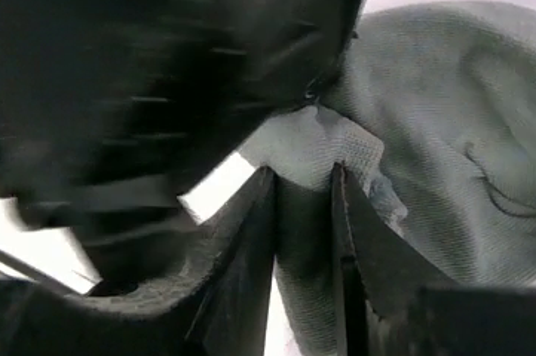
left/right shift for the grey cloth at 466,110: 4.1cm right.
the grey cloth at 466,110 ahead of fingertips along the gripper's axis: 1.4cm.
